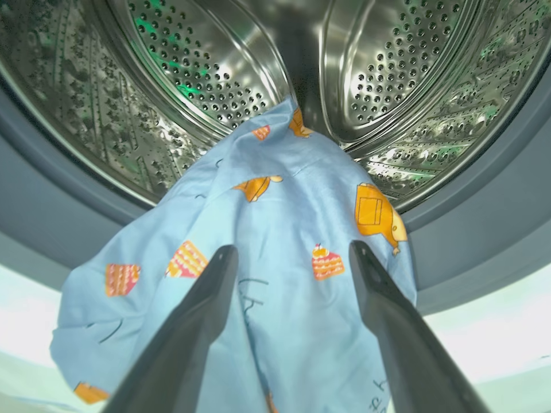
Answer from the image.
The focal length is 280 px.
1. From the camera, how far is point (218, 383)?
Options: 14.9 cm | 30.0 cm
14.9 cm
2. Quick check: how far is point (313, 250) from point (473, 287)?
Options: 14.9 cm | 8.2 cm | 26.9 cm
8.2 cm
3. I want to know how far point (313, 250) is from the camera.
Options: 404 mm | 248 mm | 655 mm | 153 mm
153 mm
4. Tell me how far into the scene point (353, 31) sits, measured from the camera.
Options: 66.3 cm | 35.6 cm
35.6 cm
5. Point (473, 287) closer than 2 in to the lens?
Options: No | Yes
No
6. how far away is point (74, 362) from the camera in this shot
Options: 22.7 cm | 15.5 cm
15.5 cm
